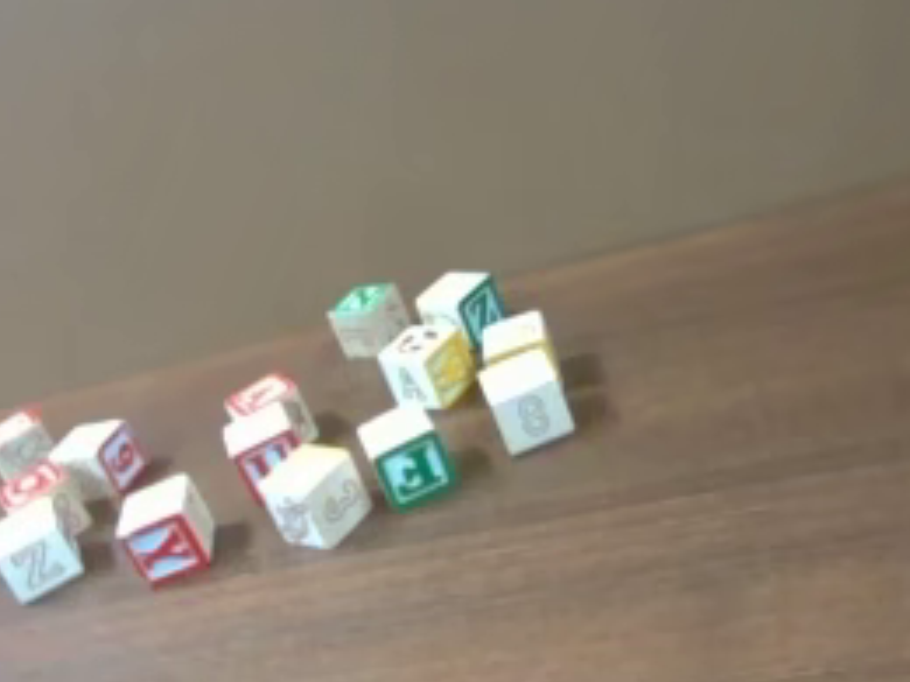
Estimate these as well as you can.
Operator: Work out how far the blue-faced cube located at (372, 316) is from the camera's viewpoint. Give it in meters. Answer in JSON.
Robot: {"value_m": 0.608}
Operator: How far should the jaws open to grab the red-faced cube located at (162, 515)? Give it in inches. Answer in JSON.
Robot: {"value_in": 1.4}
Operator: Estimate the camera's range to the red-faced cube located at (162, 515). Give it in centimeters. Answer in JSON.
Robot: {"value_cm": 47.8}
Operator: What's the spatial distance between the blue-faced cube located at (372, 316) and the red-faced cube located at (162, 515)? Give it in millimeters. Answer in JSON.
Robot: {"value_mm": 168}
